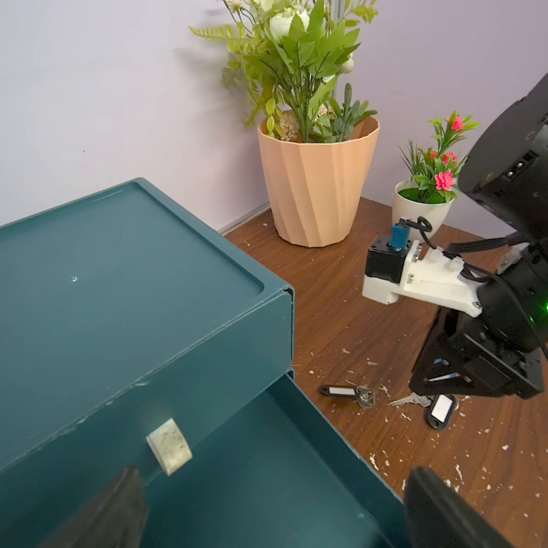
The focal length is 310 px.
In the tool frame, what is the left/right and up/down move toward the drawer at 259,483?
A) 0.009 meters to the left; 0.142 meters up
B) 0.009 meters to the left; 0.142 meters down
B) 0.009 meters to the left; 0.142 meters down
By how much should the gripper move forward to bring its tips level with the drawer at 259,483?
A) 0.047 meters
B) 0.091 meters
B) 0.091 meters
